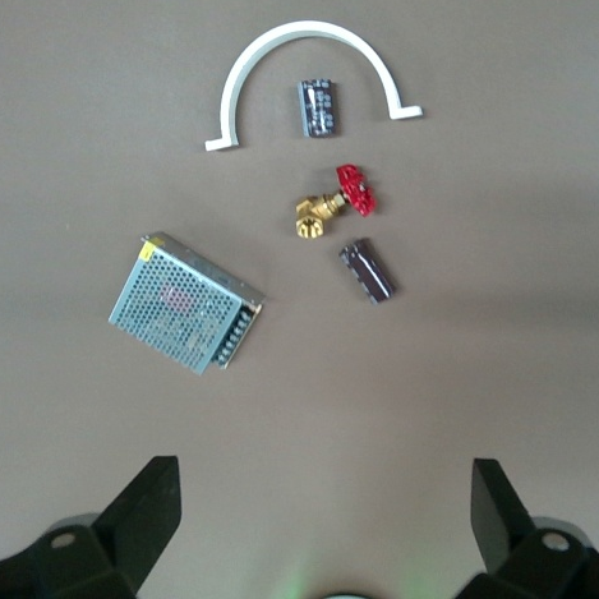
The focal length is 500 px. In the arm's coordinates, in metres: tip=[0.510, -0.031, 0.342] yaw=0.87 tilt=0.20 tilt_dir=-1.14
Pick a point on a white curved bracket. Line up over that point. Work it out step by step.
White curved bracket: pixel (291, 31)
Going straight down, the gripper lands at: (374, 272)
Error right in the image ~ -0.068 m
Error up in the image ~ 0.214 m
Image right, in the arm's axes = (cos(yaw), sin(yaw)) = (cos(0.87), sin(0.87)) = (0.645, 0.764)
Image up, in the arm's axes = (-sin(yaw), cos(yaw)) = (-0.764, 0.645)
Move = error right * image right + error up * image up = -0.068 * (0.645, 0.764) + 0.214 * (-0.764, 0.645) = (-0.207, 0.086) m
Target = tip + move = (0.510, -0.031) + (-0.207, 0.086) = (0.303, 0.055) m
Length of the move = sqrt((-0.207)**2 + 0.086**2) = 0.224 m
Lined up before the move (within 0.02 m)? 0.224 >= 0.02, so no
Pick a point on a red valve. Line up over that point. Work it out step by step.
Red valve: pixel (359, 197)
Going straight down, the gripper lands at: (374, 272)
Error right in the image ~ -0.011 m
Error up in the image ~ 0.073 m
Image right, in the arm's axes = (cos(yaw), sin(yaw)) = (cos(0.87), sin(0.87)) = (0.645, 0.764)
Image up, in the arm's axes = (-sin(yaw), cos(yaw)) = (-0.764, 0.645)
Move = error right * image right + error up * image up = -0.011 * (0.645, 0.764) + 0.073 * (-0.764, 0.645) = (-0.063, 0.039) m
Target = tip + move = (0.510, -0.031) + (-0.063, 0.039) = (0.447, 0.008) m
Length of the move = sqrt((-0.063)**2 + 0.039**2) = 0.074 m
Lined up before the move (within 0.02 m)? 0.074 >= 0.02, so no
